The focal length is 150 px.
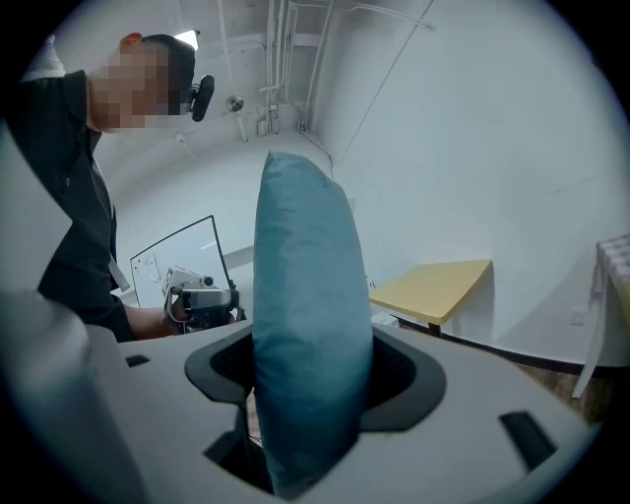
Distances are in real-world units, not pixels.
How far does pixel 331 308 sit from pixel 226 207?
192.2cm

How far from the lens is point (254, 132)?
1691 millimetres

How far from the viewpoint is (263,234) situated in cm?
9.0

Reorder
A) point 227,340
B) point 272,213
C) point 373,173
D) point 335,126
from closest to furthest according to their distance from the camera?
point 227,340 → point 272,213 → point 373,173 → point 335,126

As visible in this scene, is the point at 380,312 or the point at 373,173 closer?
the point at 373,173

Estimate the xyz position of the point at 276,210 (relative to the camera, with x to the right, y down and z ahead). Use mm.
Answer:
(-25, -25, 91)

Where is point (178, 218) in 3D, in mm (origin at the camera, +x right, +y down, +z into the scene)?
(-1729, -406, 1468)

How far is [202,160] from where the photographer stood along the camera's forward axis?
1587 mm

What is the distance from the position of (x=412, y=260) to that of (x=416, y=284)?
499 mm

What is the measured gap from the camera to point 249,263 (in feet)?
5.457

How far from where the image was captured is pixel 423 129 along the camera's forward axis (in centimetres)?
65.8

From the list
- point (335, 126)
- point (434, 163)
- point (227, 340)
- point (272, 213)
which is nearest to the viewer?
point (227, 340)

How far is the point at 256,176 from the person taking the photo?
1.678 metres

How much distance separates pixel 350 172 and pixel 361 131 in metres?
0.481

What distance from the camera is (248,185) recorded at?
165.1cm

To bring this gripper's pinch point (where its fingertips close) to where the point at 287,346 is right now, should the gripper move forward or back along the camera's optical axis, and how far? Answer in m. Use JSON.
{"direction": "back", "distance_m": 0.038}

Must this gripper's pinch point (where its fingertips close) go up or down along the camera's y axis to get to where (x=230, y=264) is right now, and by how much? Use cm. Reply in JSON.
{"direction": "down", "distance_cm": 11.6}

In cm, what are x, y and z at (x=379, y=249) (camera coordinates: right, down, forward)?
(71.5, -0.7, 159.9)

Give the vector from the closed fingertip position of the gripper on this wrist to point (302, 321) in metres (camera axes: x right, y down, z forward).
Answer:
(0.000, -0.017, -0.036)

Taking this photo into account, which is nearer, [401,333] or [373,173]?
[401,333]

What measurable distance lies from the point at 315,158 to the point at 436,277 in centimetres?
190.9

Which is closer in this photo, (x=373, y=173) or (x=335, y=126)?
(x=373, y=173)

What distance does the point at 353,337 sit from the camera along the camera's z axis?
7.4 cm

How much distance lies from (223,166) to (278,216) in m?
2.216

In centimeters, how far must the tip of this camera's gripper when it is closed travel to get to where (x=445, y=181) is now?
110.0

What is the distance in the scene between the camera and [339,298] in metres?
0.077

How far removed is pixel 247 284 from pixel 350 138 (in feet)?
6.501
